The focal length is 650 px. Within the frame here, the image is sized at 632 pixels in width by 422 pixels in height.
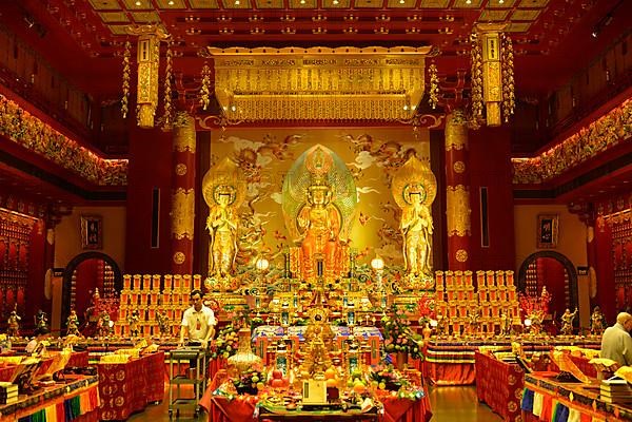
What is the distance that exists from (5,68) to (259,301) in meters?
4.94

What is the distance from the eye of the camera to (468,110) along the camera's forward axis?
467 inches

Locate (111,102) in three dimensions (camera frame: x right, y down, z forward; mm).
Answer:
(-4161, -2193, 13102)

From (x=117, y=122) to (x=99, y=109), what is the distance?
458mm

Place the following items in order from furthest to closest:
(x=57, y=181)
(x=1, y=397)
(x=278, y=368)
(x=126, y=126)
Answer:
(x=126, y=126) > (x=57, y=181) > (x=278, y=368) > (x=1, y=397)

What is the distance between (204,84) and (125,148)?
516cm

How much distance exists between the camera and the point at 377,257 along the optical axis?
12008 mm

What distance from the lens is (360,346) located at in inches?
215

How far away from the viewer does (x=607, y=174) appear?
9.55 meters

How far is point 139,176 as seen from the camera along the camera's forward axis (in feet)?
38.8

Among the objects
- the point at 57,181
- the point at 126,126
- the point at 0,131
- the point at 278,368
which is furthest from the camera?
the point at 126,126

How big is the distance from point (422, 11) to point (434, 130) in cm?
356

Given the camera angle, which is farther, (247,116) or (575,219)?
(575,219)

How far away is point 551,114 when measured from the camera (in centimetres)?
1256

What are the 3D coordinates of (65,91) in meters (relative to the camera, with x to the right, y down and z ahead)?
(-4.54, -2.17, 11.72)

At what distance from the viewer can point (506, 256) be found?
11.6 metres

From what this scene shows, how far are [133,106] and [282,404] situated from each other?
9623mm

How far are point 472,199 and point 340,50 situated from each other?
12.9 ft

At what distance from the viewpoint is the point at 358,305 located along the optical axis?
940 cm

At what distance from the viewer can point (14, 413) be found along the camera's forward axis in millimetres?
3547

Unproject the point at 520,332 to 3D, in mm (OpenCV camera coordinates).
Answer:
(2766, 1643, 8711)

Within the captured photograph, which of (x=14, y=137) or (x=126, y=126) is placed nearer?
(x=14, y=137)

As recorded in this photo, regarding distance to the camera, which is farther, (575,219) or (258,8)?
(575,219)
